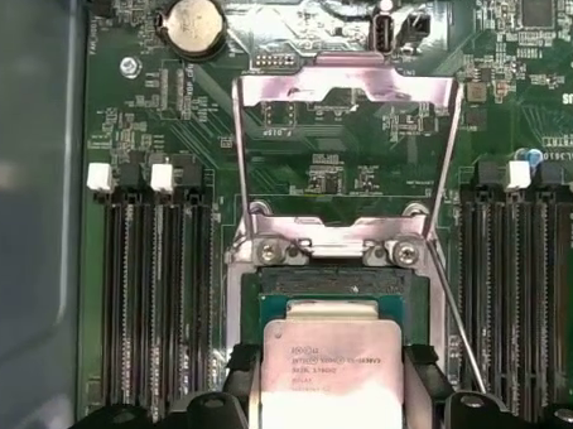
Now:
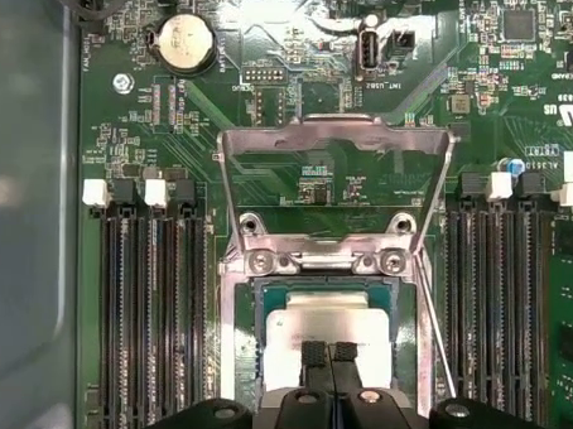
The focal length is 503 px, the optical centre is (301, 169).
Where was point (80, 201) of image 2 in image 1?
[84, 186]
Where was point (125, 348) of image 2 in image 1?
[128, 339]
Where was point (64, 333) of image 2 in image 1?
[66, 322]
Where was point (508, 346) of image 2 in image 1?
[523, 343]
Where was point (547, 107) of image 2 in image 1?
[565, 97]
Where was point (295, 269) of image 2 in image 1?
[305, 259]
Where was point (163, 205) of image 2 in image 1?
[169, 190]
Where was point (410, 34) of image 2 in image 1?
[426, 19]
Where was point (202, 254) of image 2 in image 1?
[208, 243]
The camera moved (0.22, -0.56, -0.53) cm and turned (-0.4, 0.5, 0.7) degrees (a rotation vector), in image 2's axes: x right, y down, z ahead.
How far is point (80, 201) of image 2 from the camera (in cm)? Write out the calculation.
Same point in image 1: (84, 186)
Lens distortion: small
Without the rotation = (84, 186) rotated by (0.4, -0.5, -0.7) degrees = (79, 185)
Disparity in y = 185 - 201 = -16 px
Pixels from centre = 185 - 169 = 16 px
Depth = (focal length * move down - pixels from centre * move ahead) / disparity = (503 * (-0.56) - 16 * (-0.53)) / (-16) = (-281.68 - (-8.48)) / (-16) = -273.2 / (-16) = 17.1 cm
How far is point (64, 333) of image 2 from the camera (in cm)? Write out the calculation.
Same point in image 1: (66, 322)
Lens distortion: small
Without the rotation = (66, 322) rotated by (0.4, -0.5, -0.7) degrees = (63, 322)
Disparity in y = 322 - 333 = -11 px
Pixels from centre = 322 - 169 = 153 px
Depth = (focal length * move down - pixels from centre * move ahead) / disparity = (503 * (-0.56) - 153 * (-0.53)) / (-11) = (-281.68 - (-81.09)) / (-11) = -200.59 / (-11) = 18.2 cm
